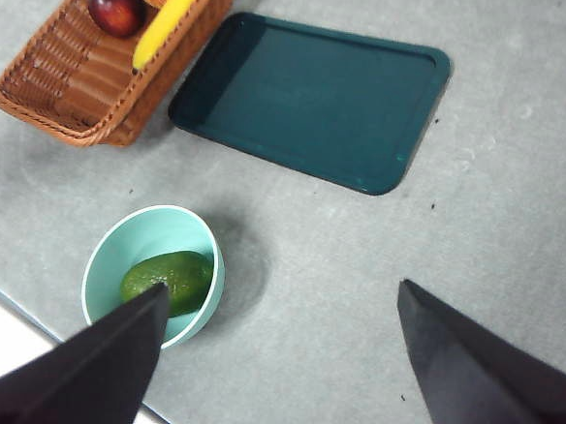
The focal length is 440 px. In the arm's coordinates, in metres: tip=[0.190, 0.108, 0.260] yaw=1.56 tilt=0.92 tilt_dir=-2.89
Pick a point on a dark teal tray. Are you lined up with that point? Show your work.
Dark teal tray: pixel (314, 94)
Spot straight below the gripper: (383, 381)
Offset right in the image ≈ -0.040 m
Offset up in the image ≈ 0.268 m
Image right, in the arm's axes = (cos(yaw), sin(yaw)) = (cos(1.56), sin(1.56)) = (0.011, 1.000)
Image up, in the arm's axes = (-sin(yaw), cos(yaw)) = (-1.000, 0.011)
Move = offset right × image right + offset up × image up = -0.040 × (0.011, 1.000) + 0.268 × (-1.000, 0.011) = (-0.268, -0.037) m
Target = tip + move = (0.190, 0.108) + (-0.268, -0.037) = (-0.078, 0.071) m
Length of the move = √((-0.268)² + (-0.037)²) = 0.271 m
Lined up (within 0.02 m)? 0.271 ≥ 0.02, so no
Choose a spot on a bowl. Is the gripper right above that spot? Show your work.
Bowl: pixel (131, 242)
Spot straight below the gripper: (383, 381)
Offset right in the image ≈ -0.206 m
Offset up in the image ≈ 0.114 m
Image right, in the arm's axes = (cos(yaw), sin(yaw)) = (cos(1.56), sin(1.56)) = (0.011, 1.000)
Image up, in the arm's axes = (-sin(yaw), cos(yaw)) = (-1.000, 0.011)
Move = offset right × image right + offset up × image up = -0.206 × (0.011, 1.000) + 0.114 × (-1.000, 0.011) = (-0.116, -0.205) m
Target = tip + move = (0.190, 0.108) + (-0.116, -0.205) = (0.074, -0.097) m
Length of the move = √((-0.116)² + (-0.205)²) = 0.236 m
Lined up (within 0.02 m)? 0.236 ≥ 0.02, so no
